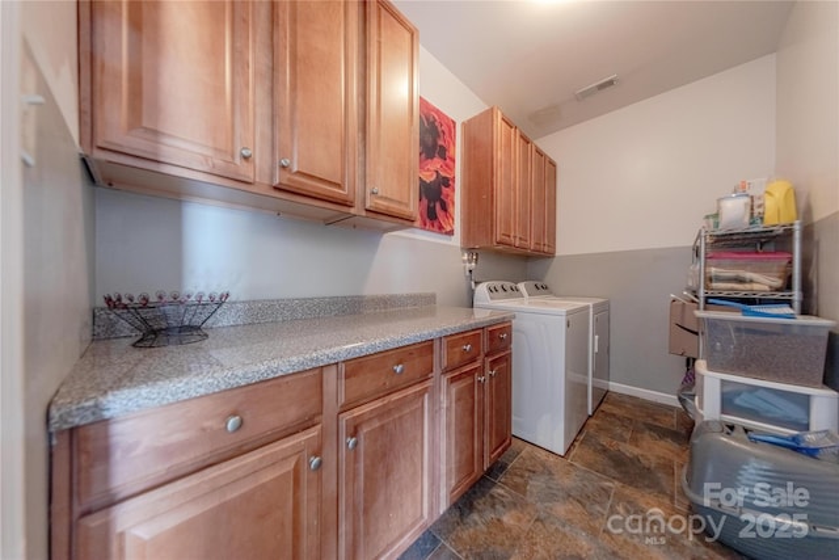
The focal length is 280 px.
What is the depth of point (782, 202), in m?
1.535
